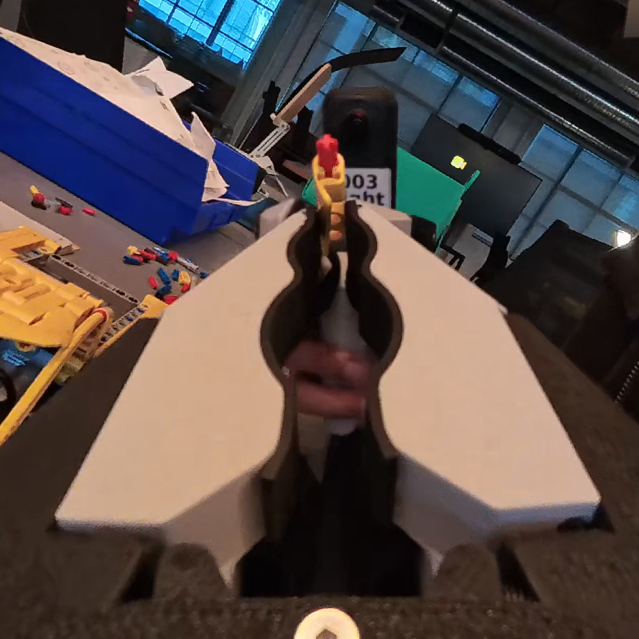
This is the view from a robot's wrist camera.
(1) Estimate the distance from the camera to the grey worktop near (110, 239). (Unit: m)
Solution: 0.505 m.
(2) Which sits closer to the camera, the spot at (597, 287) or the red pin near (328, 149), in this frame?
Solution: The red pin near (328, 149).
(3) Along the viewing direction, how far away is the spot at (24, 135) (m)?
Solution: 0.541 m.
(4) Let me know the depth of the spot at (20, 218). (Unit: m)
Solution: 0.441 m.
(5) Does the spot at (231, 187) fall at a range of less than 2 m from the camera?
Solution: Yes.
